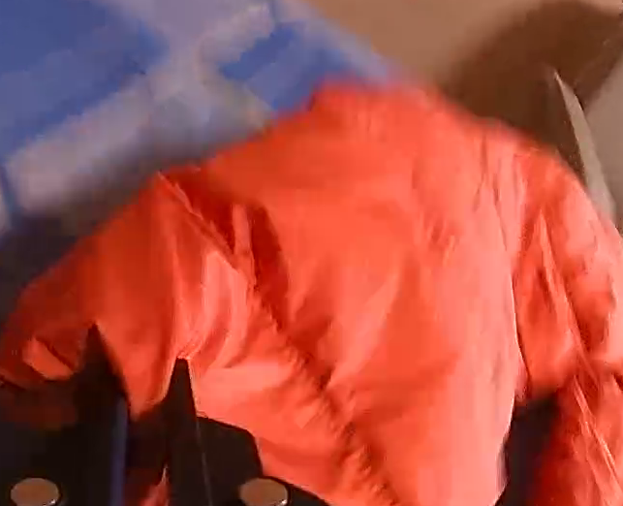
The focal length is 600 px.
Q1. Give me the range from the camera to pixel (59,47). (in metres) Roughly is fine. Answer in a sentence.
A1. The distance from the camera to pixel (59,47) is 0.29 m.

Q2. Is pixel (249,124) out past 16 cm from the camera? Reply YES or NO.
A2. YES

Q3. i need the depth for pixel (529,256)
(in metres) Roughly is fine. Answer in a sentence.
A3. Along the camera's viewing axis, pixel (529,256) is 0.31 m out.

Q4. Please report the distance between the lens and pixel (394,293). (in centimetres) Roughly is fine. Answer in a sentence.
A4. In camera coordinates, pixel (394,293) has a depth of 17 cm.

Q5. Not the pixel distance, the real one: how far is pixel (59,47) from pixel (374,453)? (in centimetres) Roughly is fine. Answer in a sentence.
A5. The direct distance between pixel (59,47) and pixel (374,453) works out to 27 cm.

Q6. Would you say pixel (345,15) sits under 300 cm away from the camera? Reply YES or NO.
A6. YES

